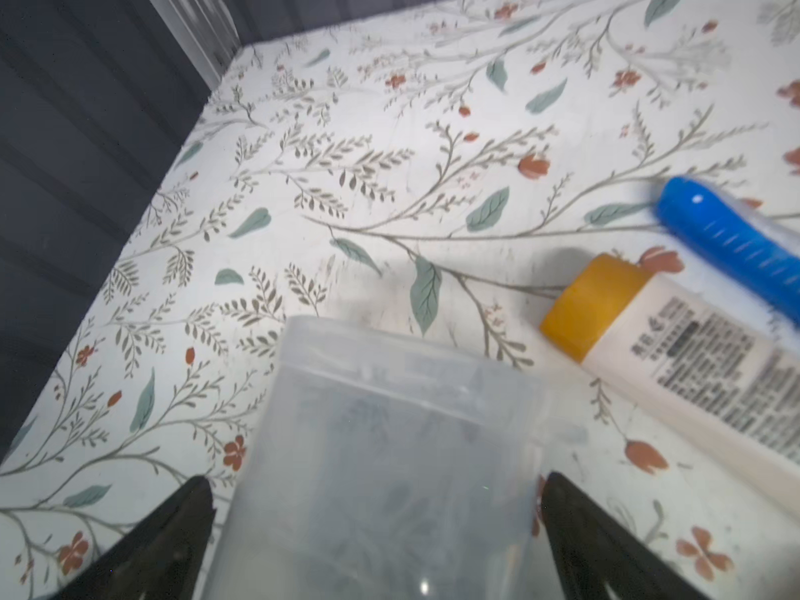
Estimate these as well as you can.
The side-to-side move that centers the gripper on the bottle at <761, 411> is 11.0 cm right.
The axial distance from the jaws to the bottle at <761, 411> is 0.9 cm.
